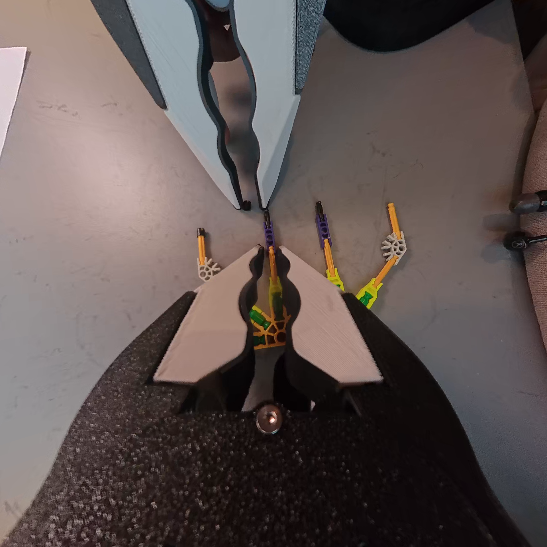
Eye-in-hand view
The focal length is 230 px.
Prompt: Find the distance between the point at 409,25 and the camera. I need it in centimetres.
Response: ~16.6 centimetres

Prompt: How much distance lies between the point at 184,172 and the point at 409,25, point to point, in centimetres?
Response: ~19.4 centimetres

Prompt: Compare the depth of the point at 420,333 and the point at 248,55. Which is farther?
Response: The point at 420,333

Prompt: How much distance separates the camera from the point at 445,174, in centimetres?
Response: ~15.9 centimetres

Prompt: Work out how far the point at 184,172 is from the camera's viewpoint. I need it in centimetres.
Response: ~16.8 centimetres

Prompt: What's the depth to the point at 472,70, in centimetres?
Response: ~17.1 centimetres

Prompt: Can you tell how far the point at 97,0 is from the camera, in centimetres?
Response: ~8.8 centimetres

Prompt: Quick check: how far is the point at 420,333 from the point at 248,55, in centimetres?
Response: ~17.2 centimetres

